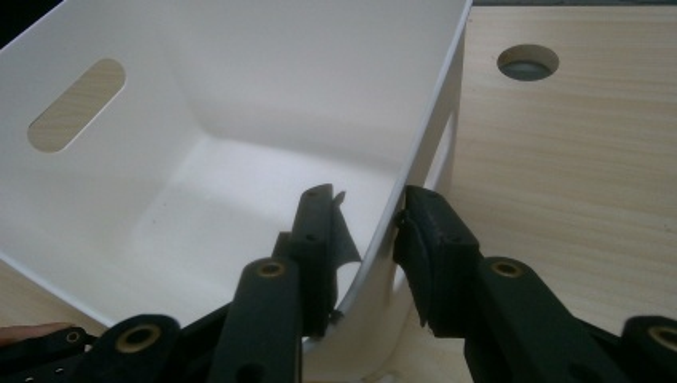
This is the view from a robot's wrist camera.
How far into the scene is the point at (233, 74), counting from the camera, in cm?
27.8
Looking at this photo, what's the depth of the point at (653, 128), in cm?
24.7
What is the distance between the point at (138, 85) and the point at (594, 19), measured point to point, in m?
0.400
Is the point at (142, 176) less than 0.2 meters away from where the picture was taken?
No
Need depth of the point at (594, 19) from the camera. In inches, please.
12.3
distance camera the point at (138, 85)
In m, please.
0.270
